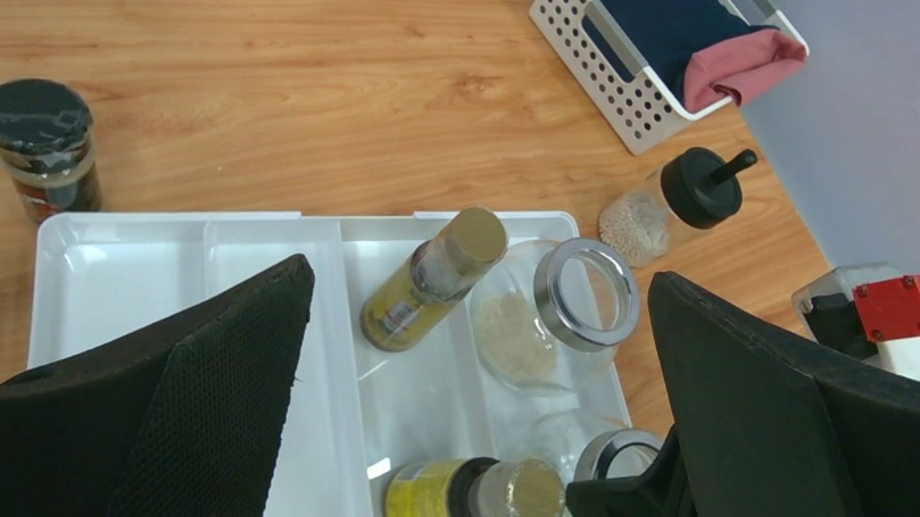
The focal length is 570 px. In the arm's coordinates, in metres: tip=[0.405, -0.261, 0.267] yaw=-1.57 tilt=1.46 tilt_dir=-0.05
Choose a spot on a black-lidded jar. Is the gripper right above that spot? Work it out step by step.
Black-lidded jar: pixel (39, 146)
Spot straight below the gripper: (318, 439)
Offset right in the picture ≈ -0.159 m
Offset up in the picture ≈ 0.090 m
Picture right, in the arm's axes = (cos(yaw), sin(yaw)) = (cos(-1.57), sin(-1.57)) = (0.001, -1.000)
Picture up, in the arm's axes = (-sin(yaw), cos(yaw)) = (1.000, 0.001)
Move = offset right × picture right + offset up × picture up = -0.159 × (0.001, -1.000) + 0.090 × (1.000, 0.001) = (0.090, 0.159) m
Target = tip + move = (0.405, -0.261) + (0.090, 0.159) = (0.495, -0.102) m
Length of the move = √(0.090² + 0.159²) = 0.183 m
Lined up (within 0.02 m)? 0.183 ≥ 0.02, so no
